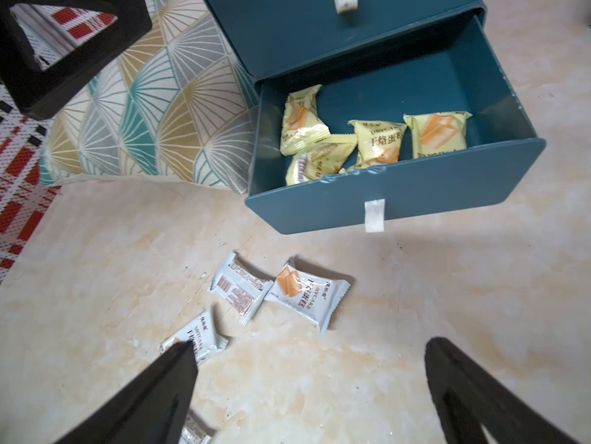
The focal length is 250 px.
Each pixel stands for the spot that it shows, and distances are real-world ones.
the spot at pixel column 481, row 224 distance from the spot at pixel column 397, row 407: 0.18 m
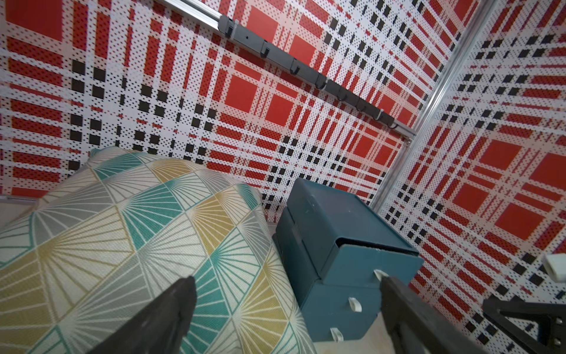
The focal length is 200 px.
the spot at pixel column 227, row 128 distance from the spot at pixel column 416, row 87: 0.69 m
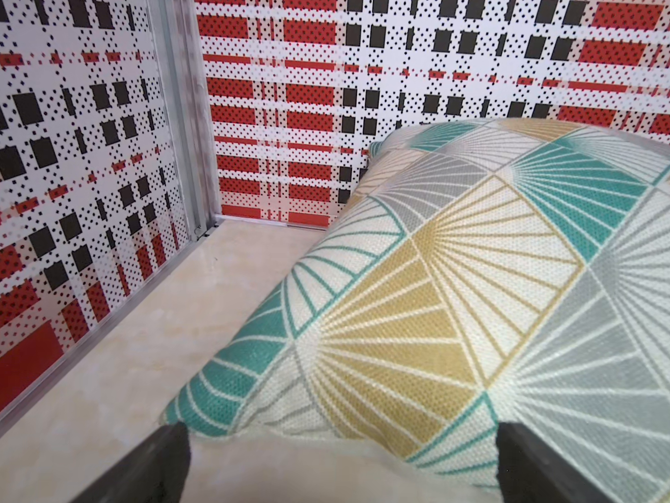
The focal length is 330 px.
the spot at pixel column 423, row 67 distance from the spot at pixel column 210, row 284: 0.36 m
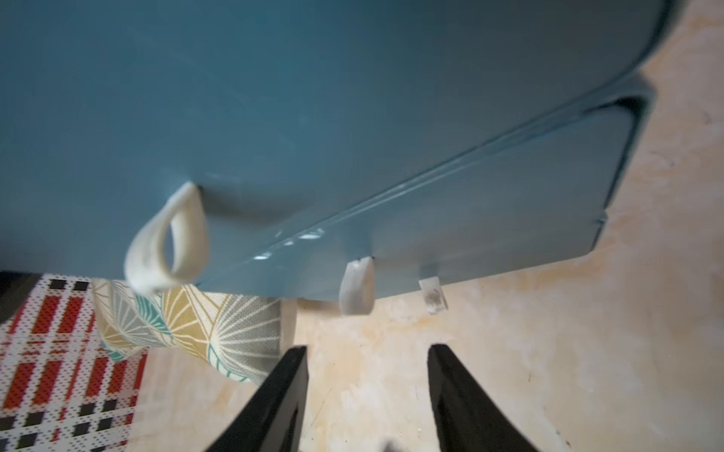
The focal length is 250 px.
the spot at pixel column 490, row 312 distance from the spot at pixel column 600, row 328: 0.06 m
